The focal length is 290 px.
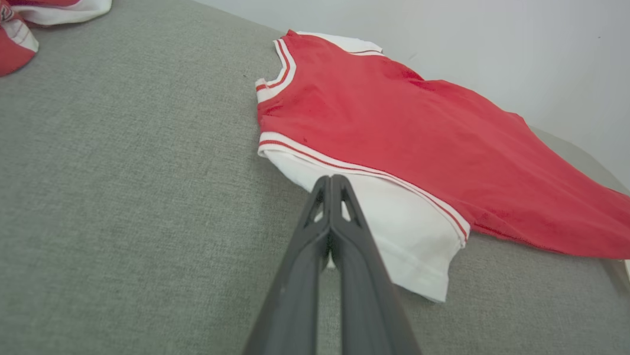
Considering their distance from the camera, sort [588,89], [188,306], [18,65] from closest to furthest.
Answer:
[188,306] → [18,65] → [588,89]

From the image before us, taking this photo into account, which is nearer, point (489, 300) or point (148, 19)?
point (489, 300)

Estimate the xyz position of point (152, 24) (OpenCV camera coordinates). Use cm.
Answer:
(-16.2, -15.1, 27.6)

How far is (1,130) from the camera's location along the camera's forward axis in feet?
0.507

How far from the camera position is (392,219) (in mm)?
167

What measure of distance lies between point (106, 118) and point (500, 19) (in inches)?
26.88

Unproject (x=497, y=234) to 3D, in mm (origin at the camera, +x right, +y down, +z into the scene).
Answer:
(149, 47, 233)

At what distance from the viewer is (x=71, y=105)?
0.585 ft

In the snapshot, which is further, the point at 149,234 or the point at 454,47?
the point at 454,47

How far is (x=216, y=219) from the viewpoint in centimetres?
16.6

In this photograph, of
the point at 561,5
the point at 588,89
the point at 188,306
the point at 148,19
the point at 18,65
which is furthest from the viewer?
the point at 588,89

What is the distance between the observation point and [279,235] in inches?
6.78

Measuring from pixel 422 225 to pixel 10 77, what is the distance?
27.6cm

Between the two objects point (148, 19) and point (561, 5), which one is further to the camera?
point (561, 5)

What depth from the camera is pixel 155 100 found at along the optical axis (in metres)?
0.203

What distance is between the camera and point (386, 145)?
246 millimetres

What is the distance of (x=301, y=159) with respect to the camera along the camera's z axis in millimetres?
178

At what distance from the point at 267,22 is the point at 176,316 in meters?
0.544

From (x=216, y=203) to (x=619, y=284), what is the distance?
36.6 centimetres

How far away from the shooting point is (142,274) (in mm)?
142

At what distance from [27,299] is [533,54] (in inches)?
32.52

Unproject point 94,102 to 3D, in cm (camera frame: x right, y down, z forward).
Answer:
(-14.4, -4.9, 18.5)

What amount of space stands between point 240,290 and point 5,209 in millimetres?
118
